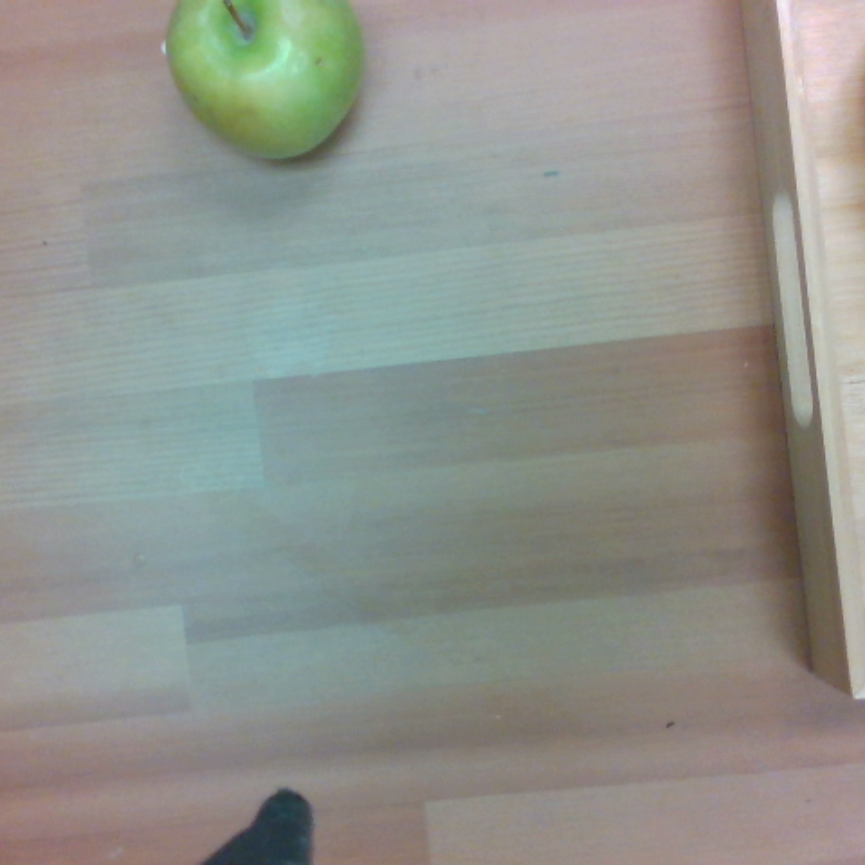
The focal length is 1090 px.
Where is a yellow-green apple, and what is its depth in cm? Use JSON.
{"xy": [267, 69], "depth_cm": 39.8}
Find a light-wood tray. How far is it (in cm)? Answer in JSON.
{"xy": [792, 363], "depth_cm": 42.5}
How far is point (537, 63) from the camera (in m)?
0.449
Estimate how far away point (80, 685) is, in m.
0.447
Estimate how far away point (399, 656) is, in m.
0.442
